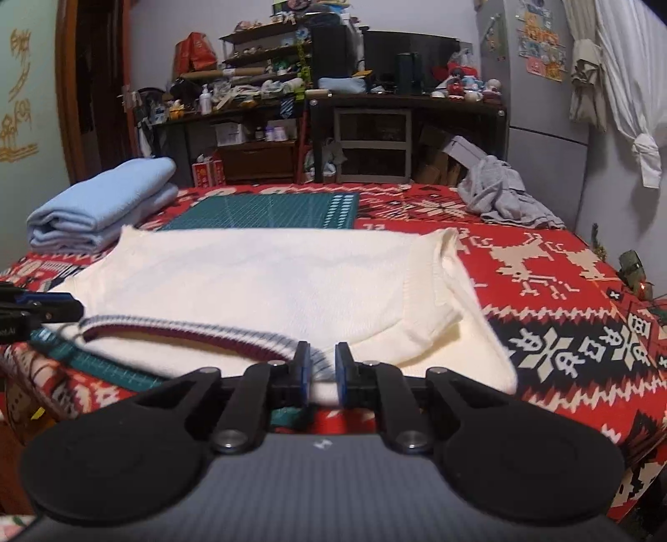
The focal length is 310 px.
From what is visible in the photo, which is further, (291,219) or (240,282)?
(291,219)

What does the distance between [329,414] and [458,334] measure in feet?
0.318

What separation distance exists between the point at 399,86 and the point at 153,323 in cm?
150.0

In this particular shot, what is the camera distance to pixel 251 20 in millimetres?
1510

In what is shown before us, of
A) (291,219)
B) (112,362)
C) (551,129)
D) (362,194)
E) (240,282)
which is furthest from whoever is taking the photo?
(551,129)

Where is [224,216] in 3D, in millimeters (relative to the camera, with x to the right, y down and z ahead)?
(-153, -89, 464)

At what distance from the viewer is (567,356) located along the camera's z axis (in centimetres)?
16.6

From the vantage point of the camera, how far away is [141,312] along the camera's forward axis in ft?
0.721

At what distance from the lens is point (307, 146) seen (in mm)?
1565

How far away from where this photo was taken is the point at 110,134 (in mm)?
2033

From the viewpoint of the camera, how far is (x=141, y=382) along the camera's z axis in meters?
0.174

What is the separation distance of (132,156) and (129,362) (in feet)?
6.481

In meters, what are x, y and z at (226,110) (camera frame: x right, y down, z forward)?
(-0.554, -0.950, 1.567)

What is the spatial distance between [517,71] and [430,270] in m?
1.448

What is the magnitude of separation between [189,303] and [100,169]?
297.9 centimetres

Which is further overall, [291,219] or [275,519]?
[291,219]

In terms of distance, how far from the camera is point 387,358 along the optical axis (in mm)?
172

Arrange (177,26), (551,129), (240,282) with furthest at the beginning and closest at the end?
(177,26), (551,129), (240,282)

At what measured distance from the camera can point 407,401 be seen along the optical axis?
0.229 ft

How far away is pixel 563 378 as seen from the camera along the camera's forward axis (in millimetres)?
151

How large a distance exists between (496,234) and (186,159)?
2.386 metres

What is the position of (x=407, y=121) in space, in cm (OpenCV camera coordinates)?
(49.5, -87.8, 158.6)

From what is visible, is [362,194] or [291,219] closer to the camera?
[291,219]
